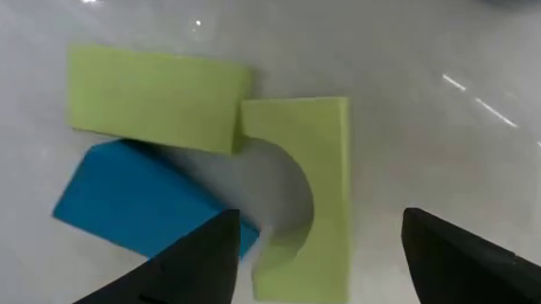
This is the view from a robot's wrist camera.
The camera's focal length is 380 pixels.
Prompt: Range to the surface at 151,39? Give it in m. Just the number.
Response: 0.141

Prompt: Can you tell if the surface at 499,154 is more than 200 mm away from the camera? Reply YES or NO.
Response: NO

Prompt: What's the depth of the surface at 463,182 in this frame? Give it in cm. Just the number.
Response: 12.3

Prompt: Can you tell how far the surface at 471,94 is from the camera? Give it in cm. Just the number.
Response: 11.8

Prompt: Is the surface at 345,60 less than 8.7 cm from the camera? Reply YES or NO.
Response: NO

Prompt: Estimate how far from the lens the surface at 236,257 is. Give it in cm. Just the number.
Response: 9.9

